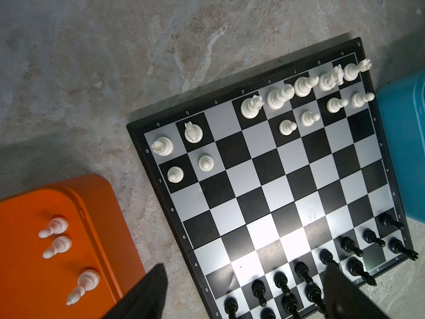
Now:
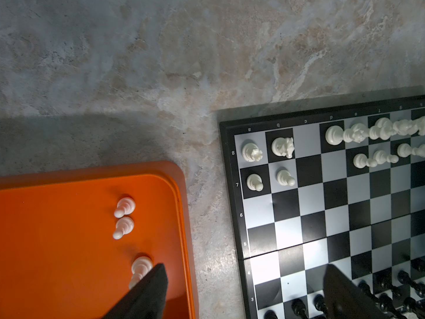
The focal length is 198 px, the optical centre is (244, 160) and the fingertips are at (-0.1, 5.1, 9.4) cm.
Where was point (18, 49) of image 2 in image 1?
out of view
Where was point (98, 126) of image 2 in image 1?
[15, 156]
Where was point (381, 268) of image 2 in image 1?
[341, 232]
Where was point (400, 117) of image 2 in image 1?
[320, 72]
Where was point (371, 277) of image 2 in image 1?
[332, 244]
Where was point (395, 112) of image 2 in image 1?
[314, 68]
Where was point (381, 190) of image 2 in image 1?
[320, 151]
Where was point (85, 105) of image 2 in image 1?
out of view
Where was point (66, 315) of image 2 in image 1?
out of view
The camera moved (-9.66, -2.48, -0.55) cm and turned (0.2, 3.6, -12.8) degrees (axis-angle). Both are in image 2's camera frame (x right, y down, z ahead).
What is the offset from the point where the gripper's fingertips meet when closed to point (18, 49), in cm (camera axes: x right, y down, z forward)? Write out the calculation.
In image 1: out of view, so can't triangulate
Depth ~ 16.9 cm
Right of the camera ~ -19.4 cm
Down from the camera ~ -8.9 cm
Offset = (right, down, depth) - fingertips = (-19.4, -8.9, 16.9) - (-0.1, 5.1, 9.4) = (-19.3, -14.0, 7.5) cm
Between the fingers? no
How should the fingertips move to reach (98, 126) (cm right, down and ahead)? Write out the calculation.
In image 1: (15, 156)
Lens distortion: small
With the camera's turn undone = (15, 156) rotated by (-0.2, -3.6, 12.8) degrees = (-9, 100)
Disparity in x = -9 - 98 = -107 px
Pixels from centre = -9 - 244 = -253 px
Depth = (focal length * move right - pixels from centre * move ahead) / disparity = (198 * (-9.66) - (-253) * (-0.55)) / (-107) = (-1912.68 - 139.15) / (-107) = -2051.83 / (-107) = 19.2 cm
Right of the camera ~ -14.2 cm
Down from the camera ~ -3.1 cm
Offset = (right, down, depth) - fingertips = (-14.2, -3.1, 19.2) - (-0.1, 5.1, 9.4) = (-14.1, -8.2, 9.8) cm
Between the fingers? no
